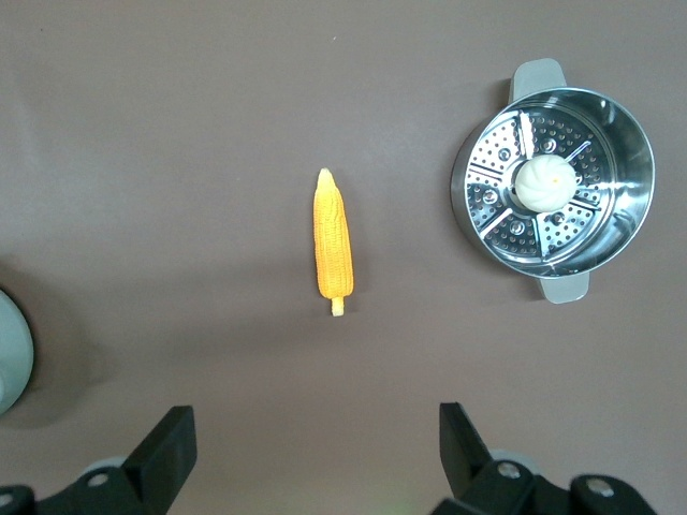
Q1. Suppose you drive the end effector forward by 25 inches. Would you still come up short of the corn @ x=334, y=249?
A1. No.

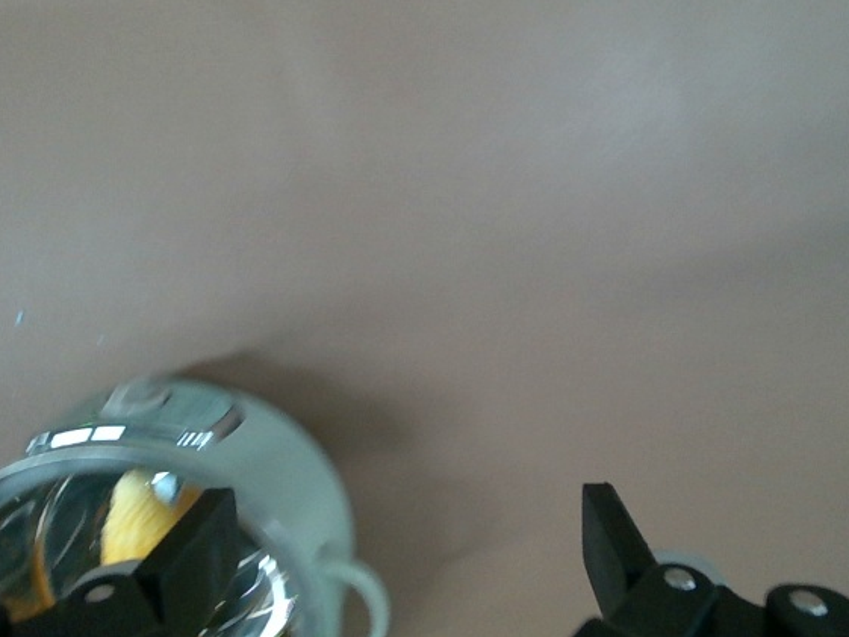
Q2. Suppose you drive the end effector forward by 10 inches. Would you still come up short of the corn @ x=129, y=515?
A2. No.

